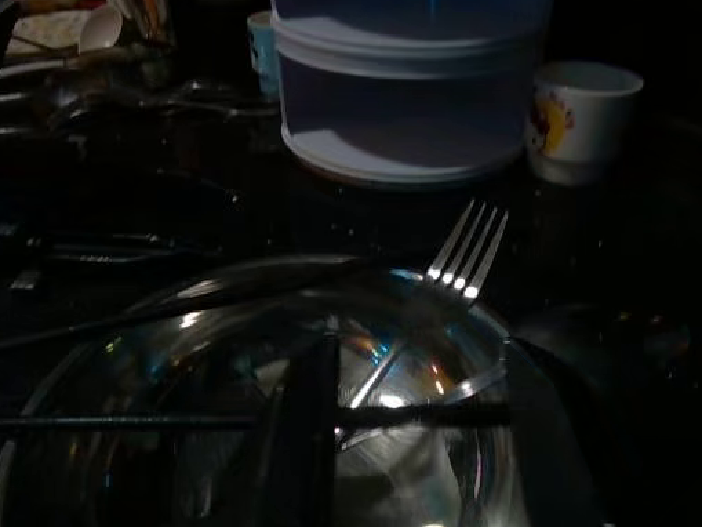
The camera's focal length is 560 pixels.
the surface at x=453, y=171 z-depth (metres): 0.43
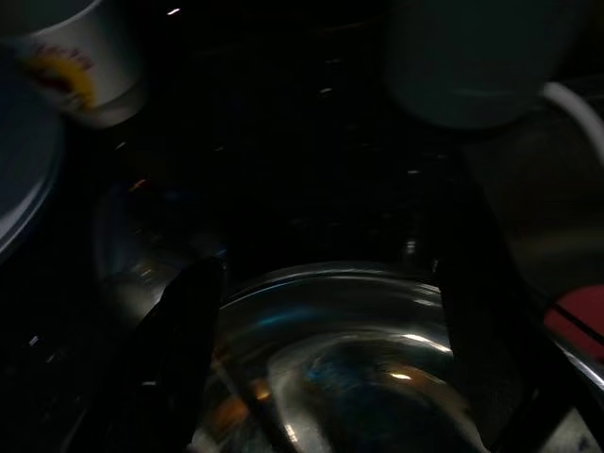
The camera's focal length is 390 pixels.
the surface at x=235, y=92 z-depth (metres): 0.31
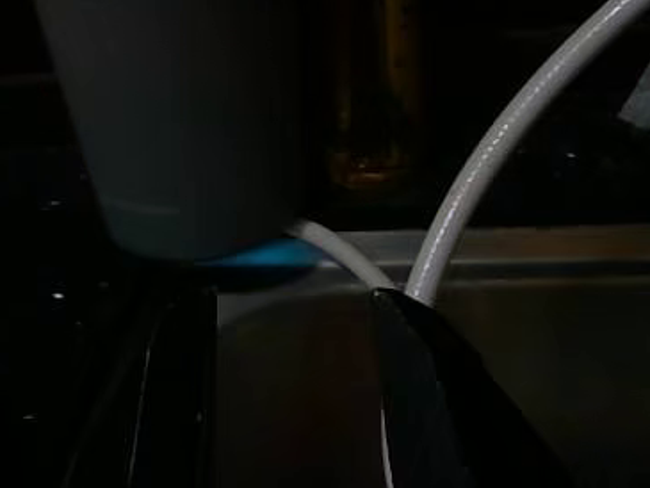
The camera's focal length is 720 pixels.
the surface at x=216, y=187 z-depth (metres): 0.33
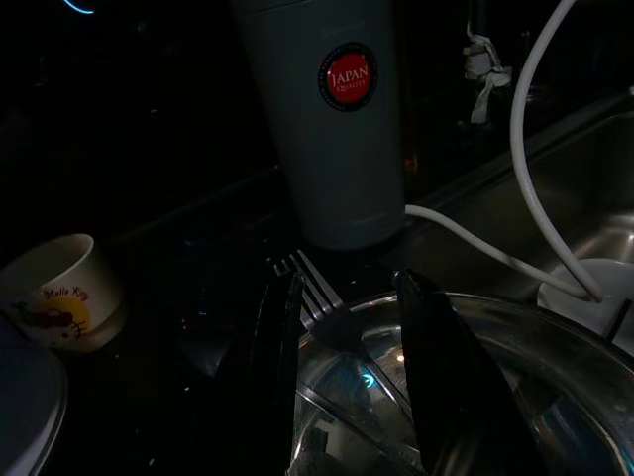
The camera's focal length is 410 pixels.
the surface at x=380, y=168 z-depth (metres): 0.34
